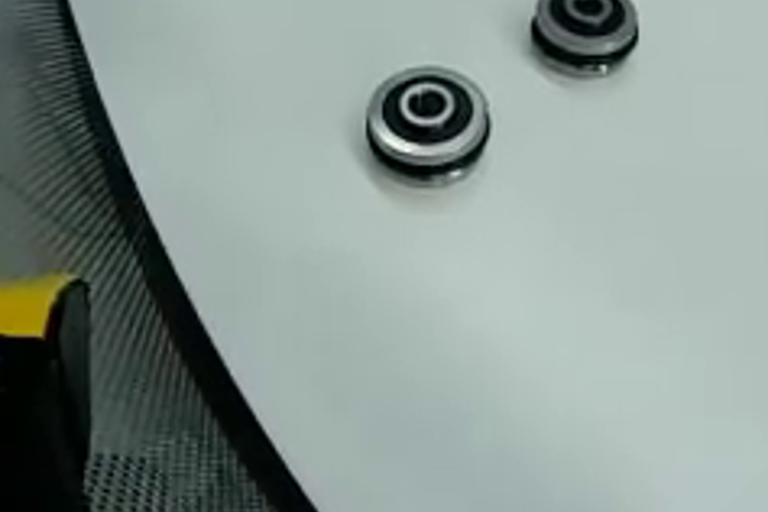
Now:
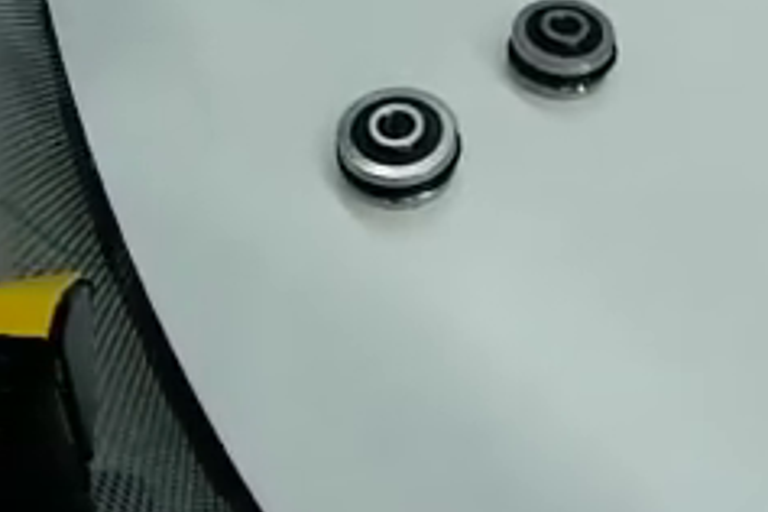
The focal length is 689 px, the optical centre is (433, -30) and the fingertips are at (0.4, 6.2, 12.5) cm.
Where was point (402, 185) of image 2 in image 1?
[432, 164]
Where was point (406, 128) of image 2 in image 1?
[437, 107]
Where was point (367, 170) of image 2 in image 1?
[397, 148]
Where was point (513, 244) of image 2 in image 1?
[536, 228]
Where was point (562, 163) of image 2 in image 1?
[584, 144]
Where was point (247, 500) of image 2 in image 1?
[285, 480]
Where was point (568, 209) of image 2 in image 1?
[594, 187]
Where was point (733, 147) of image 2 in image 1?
[751, 127]
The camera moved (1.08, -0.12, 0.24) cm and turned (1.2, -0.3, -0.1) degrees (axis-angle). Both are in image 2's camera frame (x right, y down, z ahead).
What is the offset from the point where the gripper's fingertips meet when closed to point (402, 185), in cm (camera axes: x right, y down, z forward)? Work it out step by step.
Match in image 1: (432, 164)
Lens distortion: small
With the camera's turn undone = (432, 164) rotated by (-1.2, 0.3, 0.1) degrees = (435, 180)
Shift in x = 435 - 402 = 33 px
Pixels from centre = 435 - 433 = 2 px
Depth = (focal length · move right - pixels from centre · move ahead) / shift = (689 · 1.08 - 2 · 0.24) / 33 = (744.12 - 0.48) / 33 = 743.64 / 33 = 22.5 cm
Right of the camera ≈ -1.1 cm
Down from the camera ≈ 7.3 cm
Offset = (right, down, depth) - fingertips = (-1.1, 7.3, 22.5) - (0.4, 6.2, 12.5) = (-1.5, 1.1, 10.0) cm
Between the fingers? no
